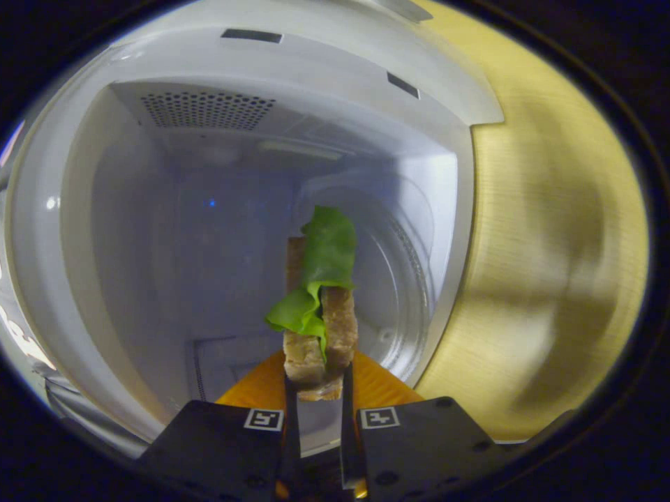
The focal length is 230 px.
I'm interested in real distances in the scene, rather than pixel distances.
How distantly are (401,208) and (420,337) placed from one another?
0.370ft

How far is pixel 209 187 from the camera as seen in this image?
24.0 cm

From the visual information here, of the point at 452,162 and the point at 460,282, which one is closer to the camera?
the point at 452,162

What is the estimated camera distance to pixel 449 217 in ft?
0.432

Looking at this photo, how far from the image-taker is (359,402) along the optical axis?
7.2cm

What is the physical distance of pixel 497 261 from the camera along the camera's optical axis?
0.457 ft

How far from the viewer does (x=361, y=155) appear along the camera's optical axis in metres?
0.158

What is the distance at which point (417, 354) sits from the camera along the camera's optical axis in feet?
0.497

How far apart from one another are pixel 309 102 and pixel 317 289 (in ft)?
0.323

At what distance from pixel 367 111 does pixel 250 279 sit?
274 millimetres

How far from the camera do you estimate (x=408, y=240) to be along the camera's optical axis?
0.518ft

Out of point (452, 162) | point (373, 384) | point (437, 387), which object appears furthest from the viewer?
point (437, 387)

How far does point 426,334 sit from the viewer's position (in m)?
0.150

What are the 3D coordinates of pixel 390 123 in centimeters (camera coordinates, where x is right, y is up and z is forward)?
(2.9, 7.1, 9.0)

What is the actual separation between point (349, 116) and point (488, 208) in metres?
0.131

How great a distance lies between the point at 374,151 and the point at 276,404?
17.8 centimetres

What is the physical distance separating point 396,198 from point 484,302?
0.390 ft

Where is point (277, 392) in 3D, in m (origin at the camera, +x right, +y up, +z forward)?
(-0.024, -0.072, 0.078)

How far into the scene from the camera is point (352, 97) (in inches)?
2.79

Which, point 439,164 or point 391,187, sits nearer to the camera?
point 439,164

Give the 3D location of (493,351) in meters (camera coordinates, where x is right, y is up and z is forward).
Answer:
(0.134, -0.092, 0.133)

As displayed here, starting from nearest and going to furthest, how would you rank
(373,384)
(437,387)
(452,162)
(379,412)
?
(379,412)
(373,384)
(452,162)
(437,387)

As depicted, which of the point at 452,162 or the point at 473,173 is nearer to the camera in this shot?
the point at 452,162
